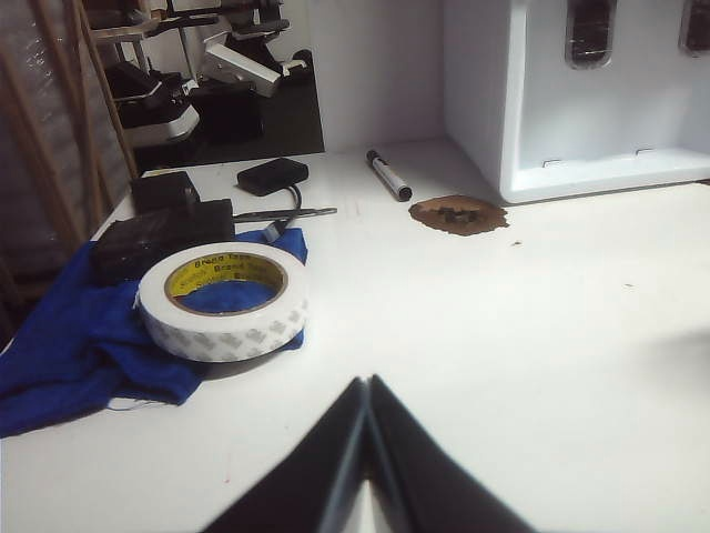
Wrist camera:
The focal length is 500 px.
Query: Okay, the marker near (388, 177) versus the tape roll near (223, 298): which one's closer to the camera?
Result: The tape roll
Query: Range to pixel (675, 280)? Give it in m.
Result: 0.381m
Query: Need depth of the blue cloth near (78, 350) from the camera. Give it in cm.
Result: 34.1cm
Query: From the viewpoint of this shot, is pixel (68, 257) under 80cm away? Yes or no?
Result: No
